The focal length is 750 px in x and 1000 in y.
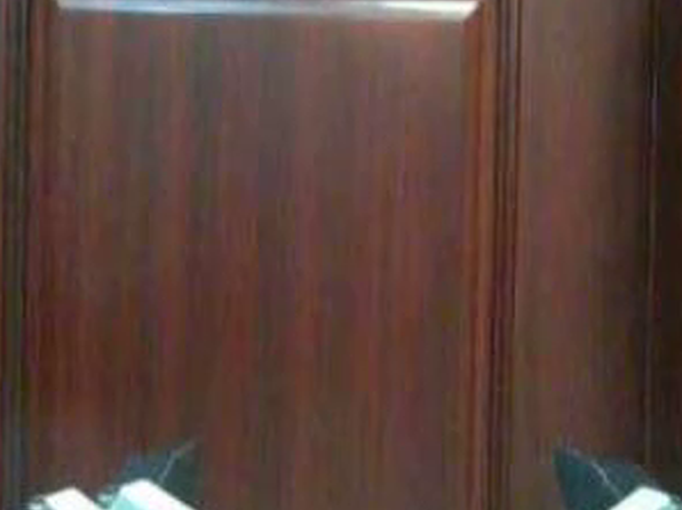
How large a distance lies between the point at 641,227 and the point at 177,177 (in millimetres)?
403

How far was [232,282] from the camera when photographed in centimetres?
65.3

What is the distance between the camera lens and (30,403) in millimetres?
659

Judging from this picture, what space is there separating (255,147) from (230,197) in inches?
1.57

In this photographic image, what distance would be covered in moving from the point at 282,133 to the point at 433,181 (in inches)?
5.34

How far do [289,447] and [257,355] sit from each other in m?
0.066

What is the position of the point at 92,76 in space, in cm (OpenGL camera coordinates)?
(-21.8, 11.9, -65.0)

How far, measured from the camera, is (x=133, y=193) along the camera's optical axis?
652 mm

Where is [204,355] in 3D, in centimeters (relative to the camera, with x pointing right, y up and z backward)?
(-11.9, -6.5, -65.6)

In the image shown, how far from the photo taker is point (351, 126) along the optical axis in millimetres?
647

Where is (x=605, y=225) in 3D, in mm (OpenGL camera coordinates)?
(229, 20, -640)

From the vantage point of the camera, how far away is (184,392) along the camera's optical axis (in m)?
0.657

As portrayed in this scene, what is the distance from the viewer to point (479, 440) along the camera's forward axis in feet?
2.136

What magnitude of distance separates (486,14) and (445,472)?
0.301m

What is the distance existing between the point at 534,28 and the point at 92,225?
408mm

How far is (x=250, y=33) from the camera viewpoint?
647mm

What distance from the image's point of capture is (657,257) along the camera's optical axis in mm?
614

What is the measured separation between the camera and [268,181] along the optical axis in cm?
65.0
